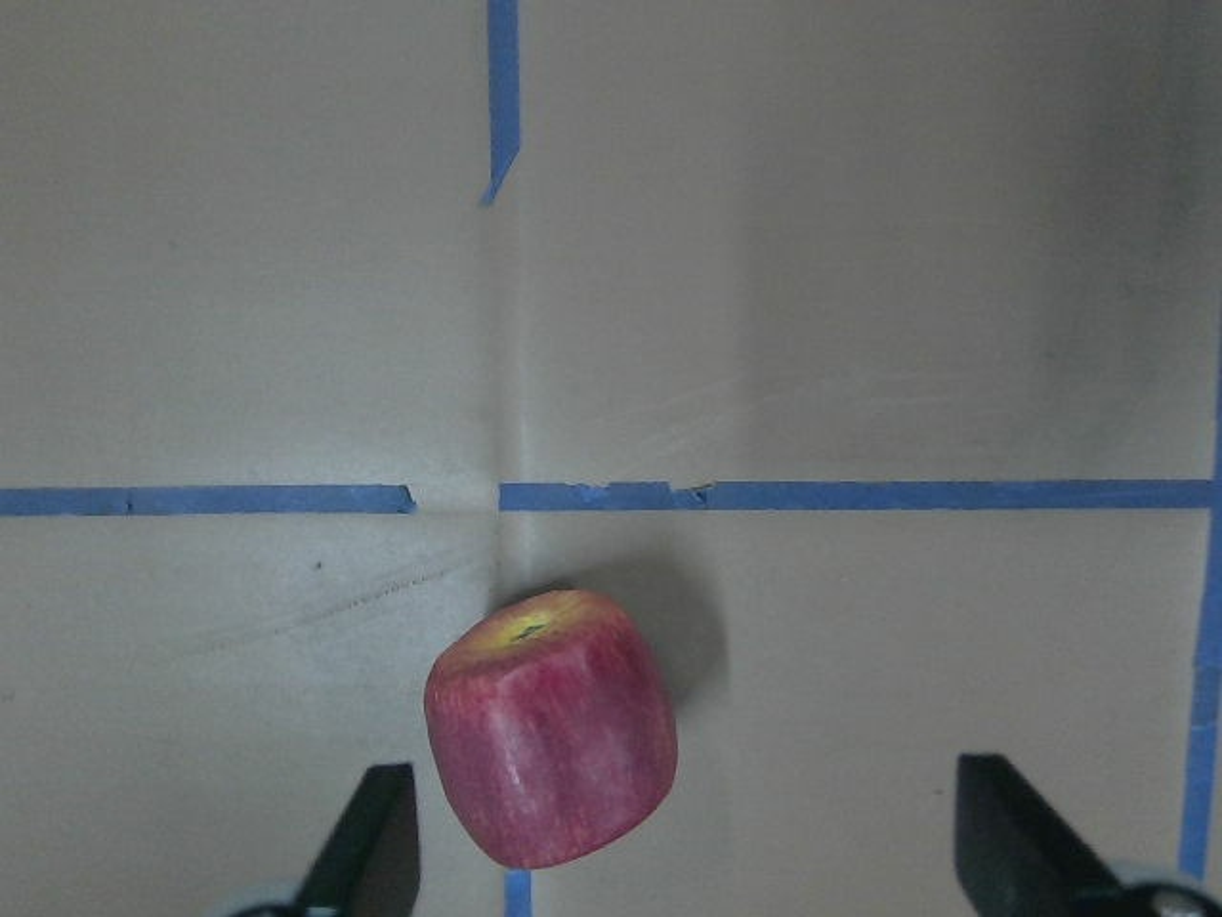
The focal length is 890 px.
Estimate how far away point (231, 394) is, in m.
0.307
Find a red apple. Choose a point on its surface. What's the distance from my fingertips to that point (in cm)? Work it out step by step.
Where the fingertips would meet: at (680, 778), depth ~ 16.0 cm
Red apple: at (548, 717), depth ~ 25.5 cm
Ahead = object depth - fingertip depth = 25.5 - 16.0 = 9.5 cm
Right of the fingertips ~ -3.1 cm
Down from the fingertips ~ 1.7 cm
Straight-line distance = sqrt(ahead**2 + right**2 + down**2) = sqrt(9.5**2 + (-3.1)**2 + 1.7**2) = 10.1 cm
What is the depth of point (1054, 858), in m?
0.112
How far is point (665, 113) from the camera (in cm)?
29.0
